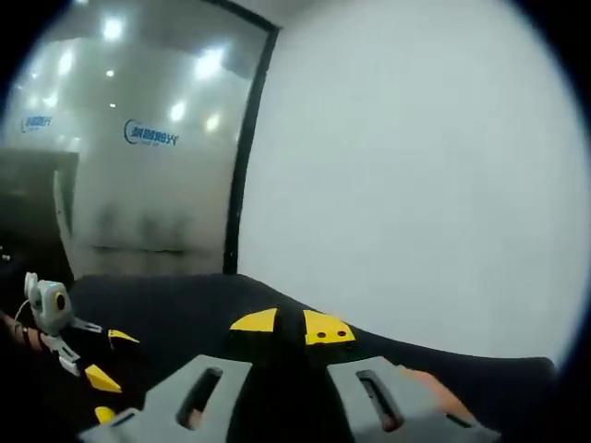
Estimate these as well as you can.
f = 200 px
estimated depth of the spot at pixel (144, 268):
0.591m.
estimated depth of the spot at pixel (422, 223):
0.364m.
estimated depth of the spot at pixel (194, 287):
0.562m.
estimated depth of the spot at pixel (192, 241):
0.736m.
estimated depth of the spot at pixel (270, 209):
0.720m.
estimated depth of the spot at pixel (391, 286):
0.399m.
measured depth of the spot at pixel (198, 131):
0.698m.
